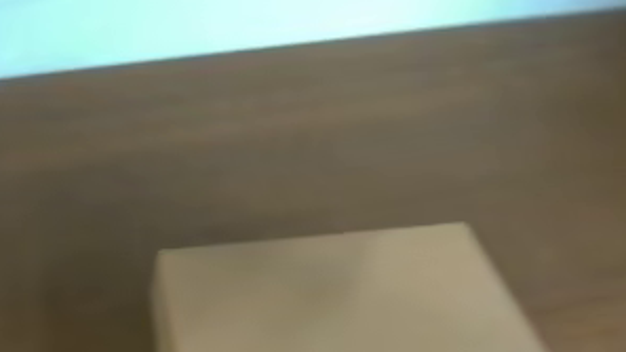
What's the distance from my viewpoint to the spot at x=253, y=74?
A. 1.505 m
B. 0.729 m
B
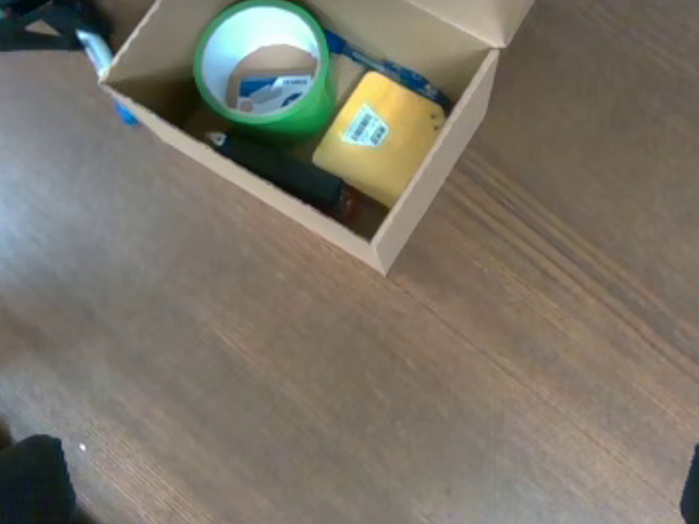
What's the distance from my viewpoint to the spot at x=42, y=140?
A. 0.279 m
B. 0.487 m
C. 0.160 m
B
